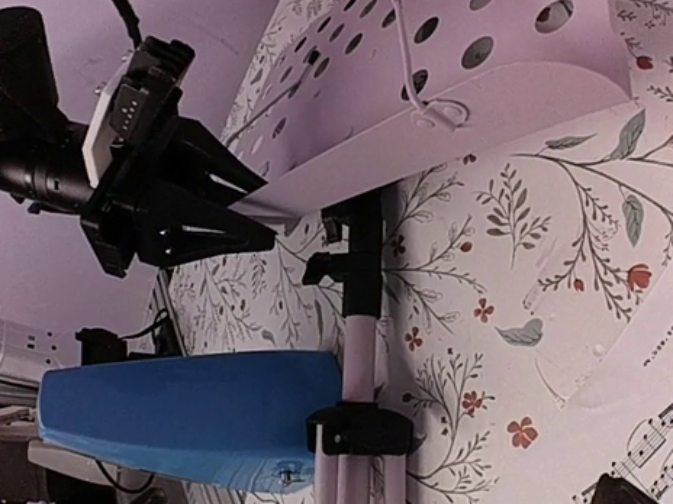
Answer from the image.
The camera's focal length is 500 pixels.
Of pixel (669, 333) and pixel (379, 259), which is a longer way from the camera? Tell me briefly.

Pixel (379, 259), by depth.

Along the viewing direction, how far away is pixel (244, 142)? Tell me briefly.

The depth is 19.7 in.

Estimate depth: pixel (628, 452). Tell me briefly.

Roughly 6.7 in.

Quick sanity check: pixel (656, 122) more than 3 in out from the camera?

yes

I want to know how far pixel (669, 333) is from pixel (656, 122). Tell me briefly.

~3.8 in

